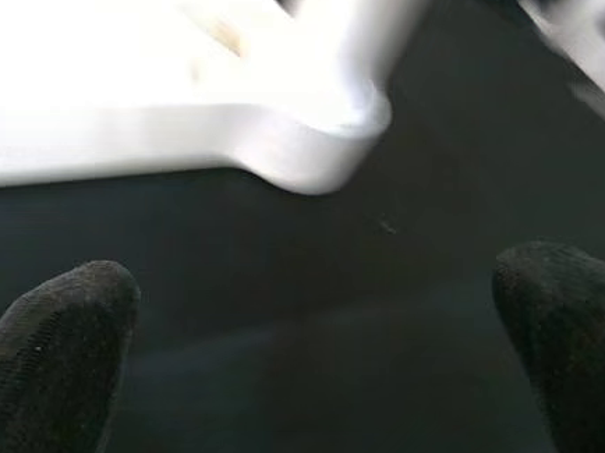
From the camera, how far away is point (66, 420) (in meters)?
0.069

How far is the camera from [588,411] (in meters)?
0.077

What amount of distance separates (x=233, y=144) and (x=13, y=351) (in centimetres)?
18.8

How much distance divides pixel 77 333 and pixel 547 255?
72 mm

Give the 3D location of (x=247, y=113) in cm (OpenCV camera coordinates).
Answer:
(-2.3, -4.8, 23.9)

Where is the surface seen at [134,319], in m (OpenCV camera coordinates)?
(-0.029, 0.016, 0.096)

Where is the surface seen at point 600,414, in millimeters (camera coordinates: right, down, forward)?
(39, 24, 75)

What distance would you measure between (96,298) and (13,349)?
0.016 meters

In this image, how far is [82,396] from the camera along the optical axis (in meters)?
0.073

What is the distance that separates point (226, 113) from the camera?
0.235 metres

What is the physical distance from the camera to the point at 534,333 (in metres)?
0.088

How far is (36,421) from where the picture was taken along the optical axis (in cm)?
6.6

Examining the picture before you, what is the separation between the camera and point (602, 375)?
2.95 inches

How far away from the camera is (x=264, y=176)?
0.853 feet

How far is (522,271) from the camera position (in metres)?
0.094
